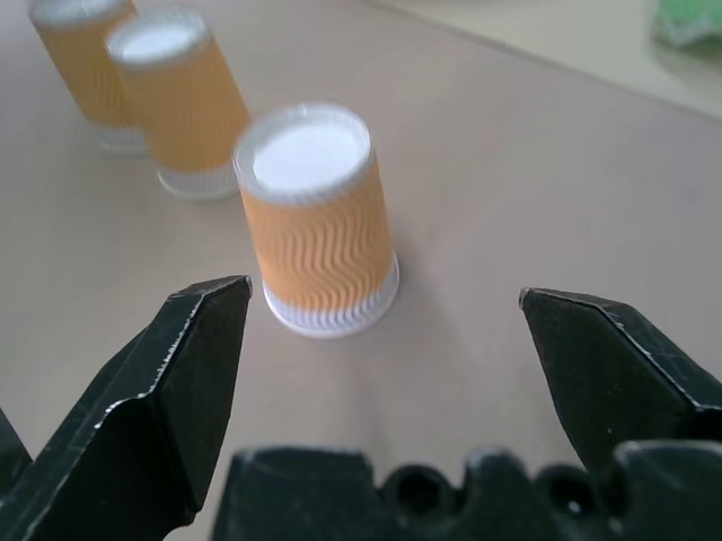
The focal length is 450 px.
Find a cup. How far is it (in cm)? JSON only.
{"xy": [305, 162], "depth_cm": 16.7}
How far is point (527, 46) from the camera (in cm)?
34.9
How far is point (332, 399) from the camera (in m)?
0.19
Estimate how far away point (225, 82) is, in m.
0.25
